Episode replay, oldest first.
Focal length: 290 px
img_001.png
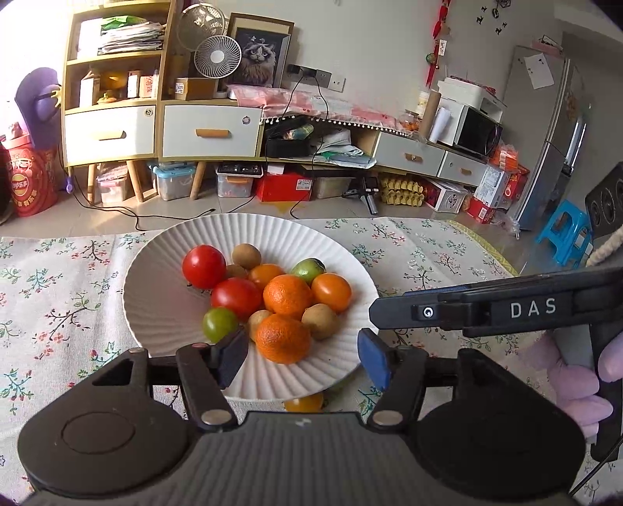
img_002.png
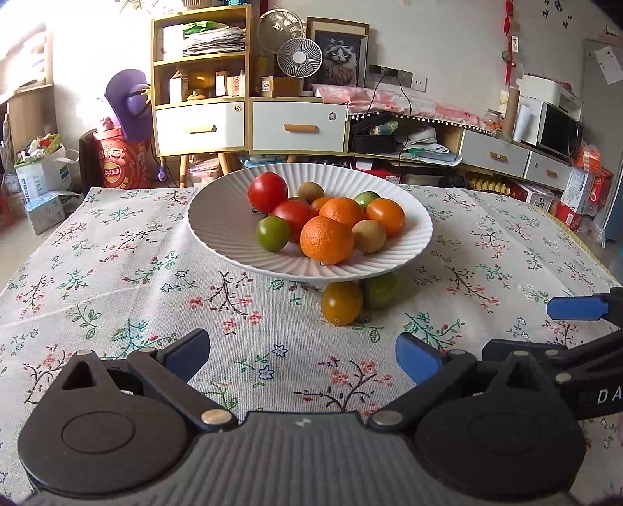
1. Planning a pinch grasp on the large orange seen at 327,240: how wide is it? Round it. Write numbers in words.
four centimetres
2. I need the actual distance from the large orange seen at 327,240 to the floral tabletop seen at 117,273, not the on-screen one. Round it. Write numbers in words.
eighteen centimetres
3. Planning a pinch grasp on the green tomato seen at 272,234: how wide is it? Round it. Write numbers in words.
three centimetres
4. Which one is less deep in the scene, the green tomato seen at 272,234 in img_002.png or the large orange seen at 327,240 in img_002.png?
the large orange
